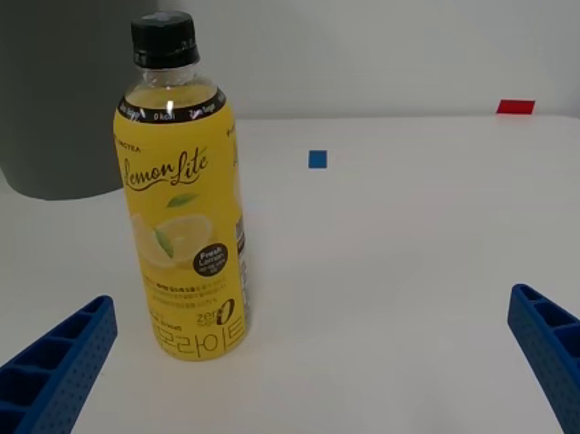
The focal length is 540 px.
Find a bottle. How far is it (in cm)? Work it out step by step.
Position in the image: (184, 219)
Endpoints: (124, 192), (239, 181)
Apparent span = sqrt((239 - 124)**2 + (192 - 181)**2) = 116 px
Real span ~ 6.0 cm
Depth = focal length * real span / apparent span = 540 * 6.0 / 116 = 27.9 cm
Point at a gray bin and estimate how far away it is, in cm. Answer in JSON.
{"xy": [62, 68], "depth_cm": 42.8}
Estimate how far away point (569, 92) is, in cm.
64.7
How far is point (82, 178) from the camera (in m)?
0.485
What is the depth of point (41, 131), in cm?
45.2
